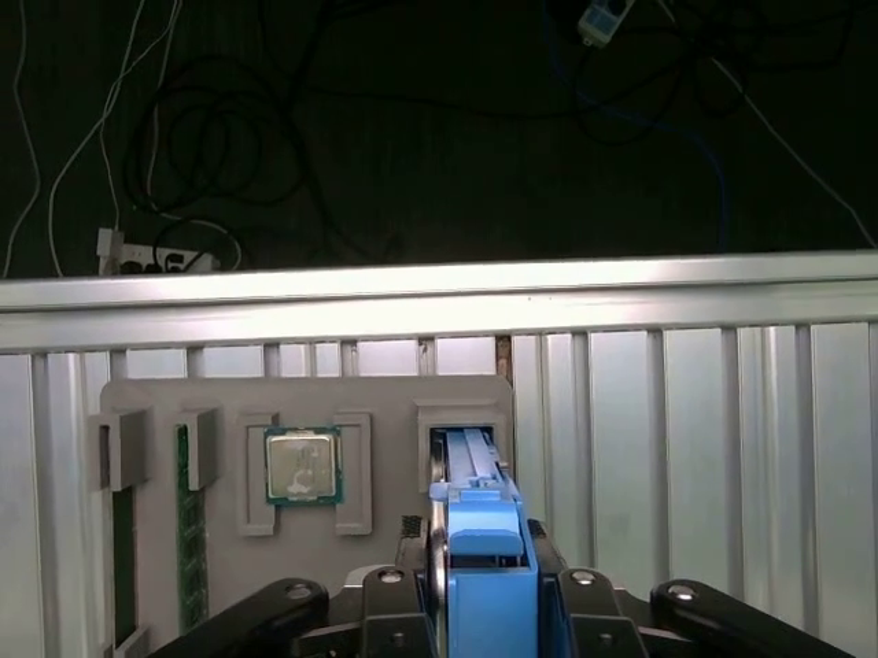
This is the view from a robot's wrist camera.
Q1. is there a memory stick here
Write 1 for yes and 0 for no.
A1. 1

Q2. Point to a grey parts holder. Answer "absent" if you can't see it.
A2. (372, 398)

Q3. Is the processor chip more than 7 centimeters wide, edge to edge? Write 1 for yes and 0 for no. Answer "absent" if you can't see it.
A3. 0

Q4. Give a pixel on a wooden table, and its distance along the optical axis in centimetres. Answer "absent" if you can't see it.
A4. absent

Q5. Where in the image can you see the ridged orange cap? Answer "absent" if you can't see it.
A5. absent

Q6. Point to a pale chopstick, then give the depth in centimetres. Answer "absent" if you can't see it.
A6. absent

